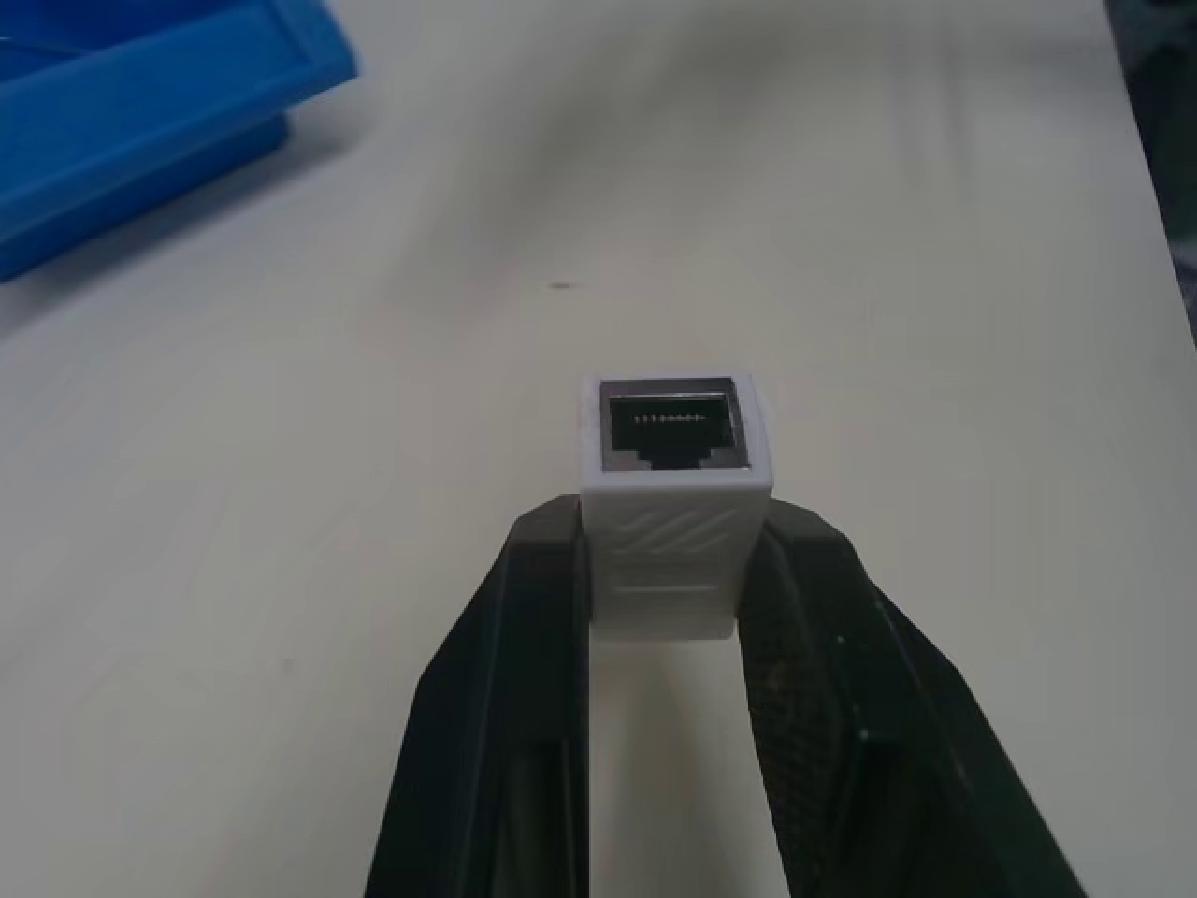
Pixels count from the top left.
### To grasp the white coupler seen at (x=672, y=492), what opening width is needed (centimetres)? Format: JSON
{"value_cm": 2.0}

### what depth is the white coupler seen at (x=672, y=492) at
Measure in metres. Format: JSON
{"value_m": 0.078}

